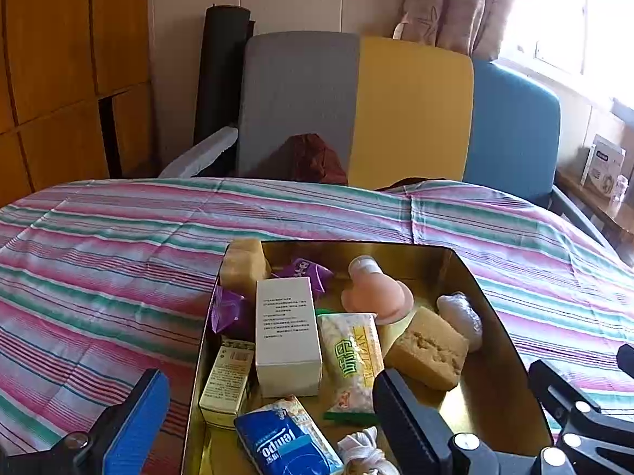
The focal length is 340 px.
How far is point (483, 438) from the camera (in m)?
0.231
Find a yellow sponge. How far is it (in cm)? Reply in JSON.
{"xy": [430, 352], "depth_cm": 26.4}
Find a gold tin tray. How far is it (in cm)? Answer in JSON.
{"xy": [494, 403], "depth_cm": 25.2}
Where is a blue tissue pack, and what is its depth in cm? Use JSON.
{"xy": [297, 462], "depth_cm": 20.2}
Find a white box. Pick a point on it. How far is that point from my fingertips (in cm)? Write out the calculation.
Where the fingertips would meet: at (269, 368), depth ≈ 13.1 cm
White box: at (288, 342), depth ≈ 25.6 cm
Ahead = object depth − fingertip depth = 25.6 − 13.1 = 12.5 cm
Right of the fingertips ≈ 1.4 cm
Down from the fingertips ≈ 1.2 cm
Straight-line distance = √(ahead² + right² + down²) = √(12.5² + 1.4² + 1.2²) = 12.6 cm
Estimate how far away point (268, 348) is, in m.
0.252
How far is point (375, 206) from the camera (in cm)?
55.1
